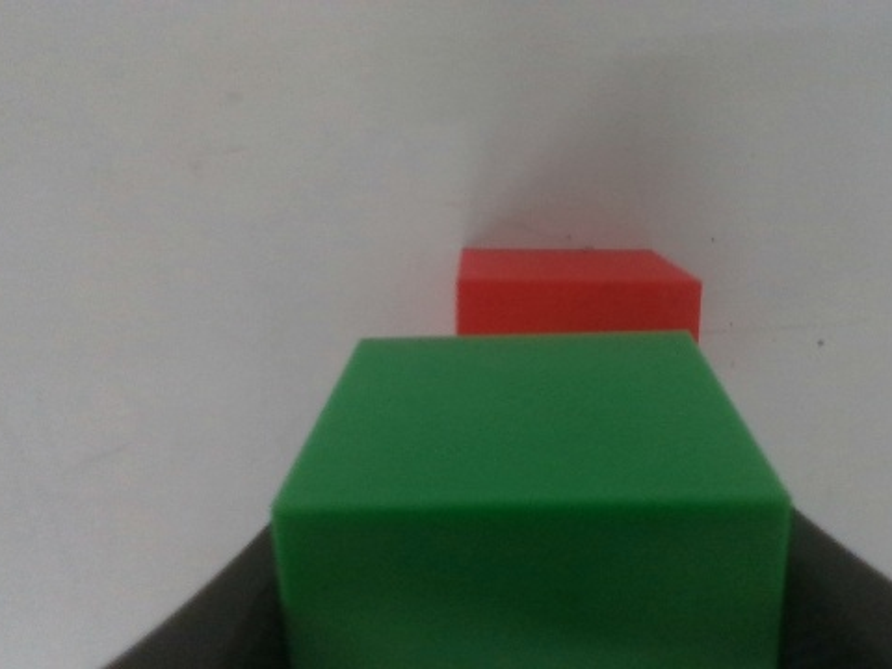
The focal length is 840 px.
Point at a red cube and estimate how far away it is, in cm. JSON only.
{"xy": [528, 288], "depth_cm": 16.2}
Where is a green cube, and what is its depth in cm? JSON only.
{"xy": [532, 504], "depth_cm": 8.8}
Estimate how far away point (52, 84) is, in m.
0.193
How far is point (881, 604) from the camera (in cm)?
8.1
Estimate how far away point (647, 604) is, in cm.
9.1
